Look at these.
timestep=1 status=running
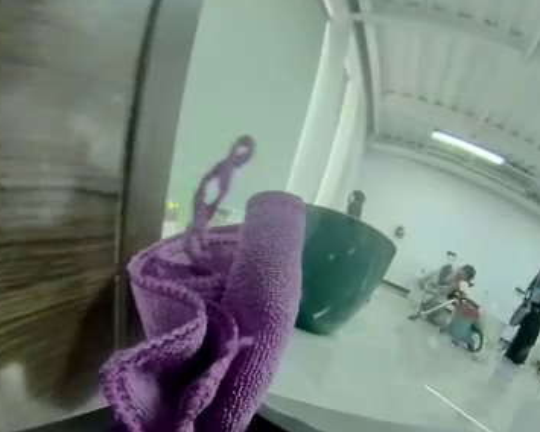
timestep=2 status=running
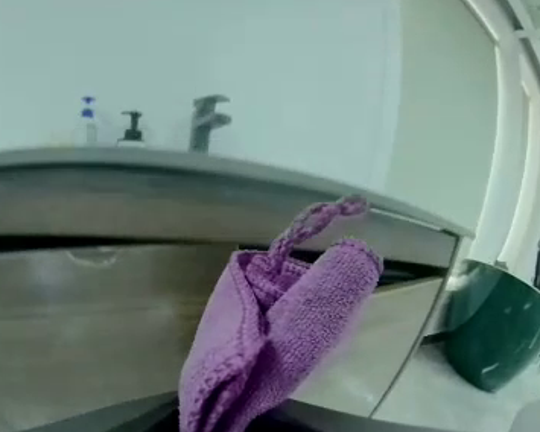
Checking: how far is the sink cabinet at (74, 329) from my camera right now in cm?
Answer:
Approx. 14.4 cm
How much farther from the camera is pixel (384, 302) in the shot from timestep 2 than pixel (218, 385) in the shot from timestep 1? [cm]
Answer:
22.2 cm
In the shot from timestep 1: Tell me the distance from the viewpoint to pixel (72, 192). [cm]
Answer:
Approx. 5.4 cm
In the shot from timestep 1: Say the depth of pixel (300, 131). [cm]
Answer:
Approx. 210.1 cm
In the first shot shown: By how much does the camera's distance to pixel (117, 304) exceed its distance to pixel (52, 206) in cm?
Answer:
Approx. 2.8 cm
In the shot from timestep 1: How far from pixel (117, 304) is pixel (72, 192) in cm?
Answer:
Approx. 5.2 cm
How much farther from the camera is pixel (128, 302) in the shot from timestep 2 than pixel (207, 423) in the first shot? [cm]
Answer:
11.2 cm
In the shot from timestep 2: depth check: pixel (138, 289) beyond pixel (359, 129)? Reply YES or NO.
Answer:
NO
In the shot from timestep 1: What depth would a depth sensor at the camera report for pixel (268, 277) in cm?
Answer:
Approx. 7.3 cm
